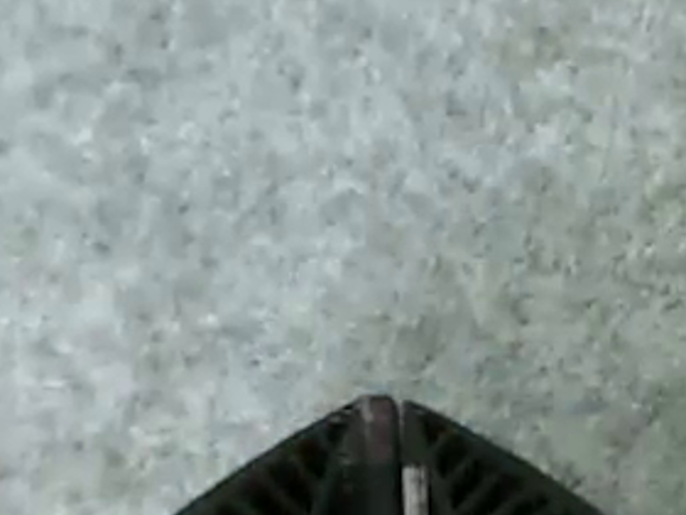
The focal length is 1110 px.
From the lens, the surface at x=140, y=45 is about 11.1 cm away.
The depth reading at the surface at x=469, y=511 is 10.4 cm.
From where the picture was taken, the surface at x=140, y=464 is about 12.0 cm away.
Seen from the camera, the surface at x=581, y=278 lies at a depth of 11.7 cm.
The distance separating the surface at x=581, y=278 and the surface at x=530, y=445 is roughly 1.9 cm.
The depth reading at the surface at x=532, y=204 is 11.5 cm.
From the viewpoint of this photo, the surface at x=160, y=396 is 11.8 cm away.
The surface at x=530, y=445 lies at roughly 12.0 cm from the camera.
